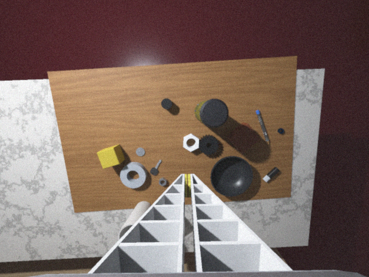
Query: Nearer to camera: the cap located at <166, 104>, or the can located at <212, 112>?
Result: the can
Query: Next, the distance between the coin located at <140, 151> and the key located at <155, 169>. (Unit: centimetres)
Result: approximately 6.1 cm
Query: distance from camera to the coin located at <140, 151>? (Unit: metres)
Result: approximately 0.454 m
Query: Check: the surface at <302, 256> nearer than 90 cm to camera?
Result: nope
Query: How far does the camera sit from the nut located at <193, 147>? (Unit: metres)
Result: approximately 0.440 m
